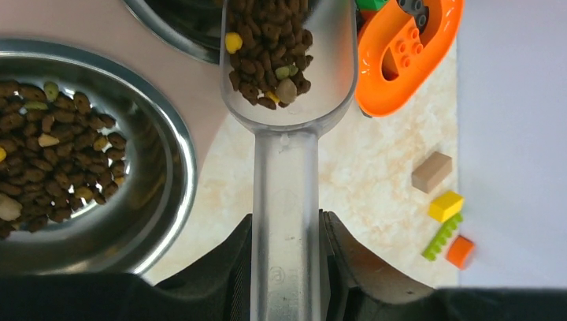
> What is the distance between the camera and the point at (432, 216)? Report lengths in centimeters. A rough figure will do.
50 cm
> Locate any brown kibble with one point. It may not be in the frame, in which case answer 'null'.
(270, 38)
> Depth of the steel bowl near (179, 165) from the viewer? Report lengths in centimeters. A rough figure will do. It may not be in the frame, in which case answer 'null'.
18 cm
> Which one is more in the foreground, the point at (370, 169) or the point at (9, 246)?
The point at (9, 246)
